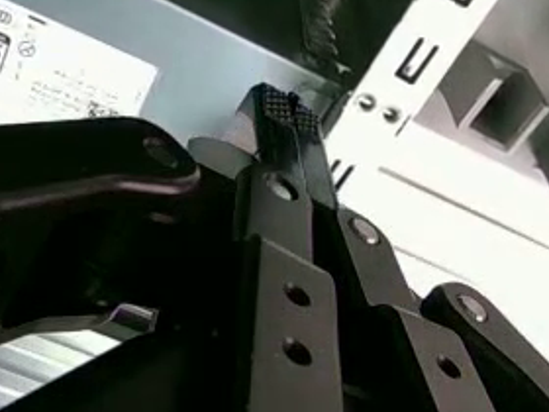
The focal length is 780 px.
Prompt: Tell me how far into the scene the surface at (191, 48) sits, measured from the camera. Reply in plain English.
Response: Roughly 20.1 centimeters from the viewpoint.

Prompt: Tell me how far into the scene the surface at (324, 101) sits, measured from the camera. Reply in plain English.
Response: Roughly 20.9 centimeters from the viewpoint.

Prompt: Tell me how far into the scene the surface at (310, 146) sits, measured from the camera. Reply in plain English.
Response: Roughly 15.0 centimeters from the viewpoint.

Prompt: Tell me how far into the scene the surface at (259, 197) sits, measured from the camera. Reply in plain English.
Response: Roughly 11.8 centimeters from the viewpoint.

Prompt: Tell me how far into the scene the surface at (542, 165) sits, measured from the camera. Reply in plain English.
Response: Roughly 39.6 centimeters from the viewpoint.

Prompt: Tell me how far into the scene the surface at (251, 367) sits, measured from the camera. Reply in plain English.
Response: Roughly 7.8 centimeters from the viewpoint.

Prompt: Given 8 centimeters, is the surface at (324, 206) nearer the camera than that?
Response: Nope.

